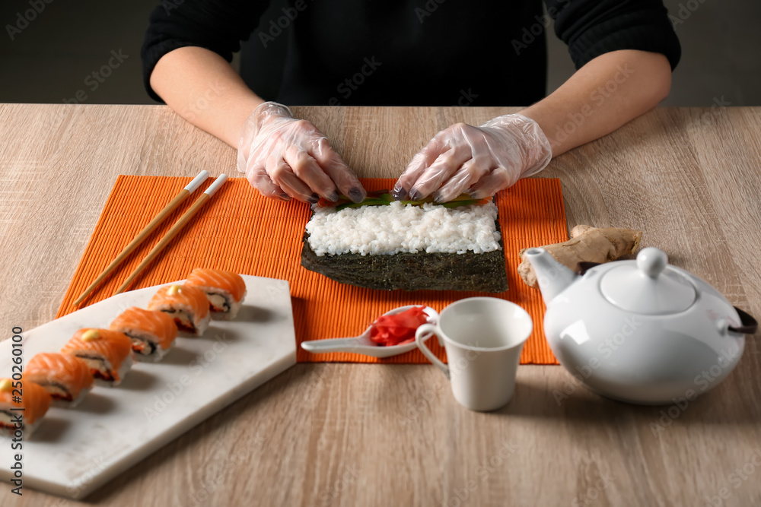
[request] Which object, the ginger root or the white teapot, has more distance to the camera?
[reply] ginger root
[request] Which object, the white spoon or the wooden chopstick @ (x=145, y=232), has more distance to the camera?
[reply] wooden chopstick
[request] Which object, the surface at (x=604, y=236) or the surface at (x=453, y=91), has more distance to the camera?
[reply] surface at (x=453, y=91)
